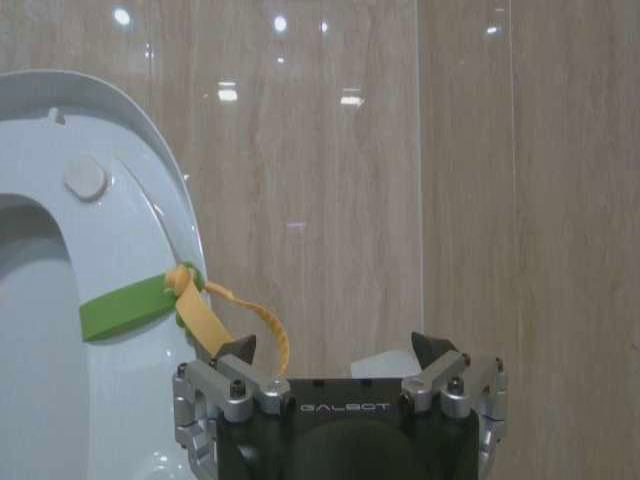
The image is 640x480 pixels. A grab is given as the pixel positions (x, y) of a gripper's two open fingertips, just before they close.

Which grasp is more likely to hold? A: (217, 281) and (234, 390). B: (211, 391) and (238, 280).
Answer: B

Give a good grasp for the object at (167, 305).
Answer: [[187, 343], [218, 276]]

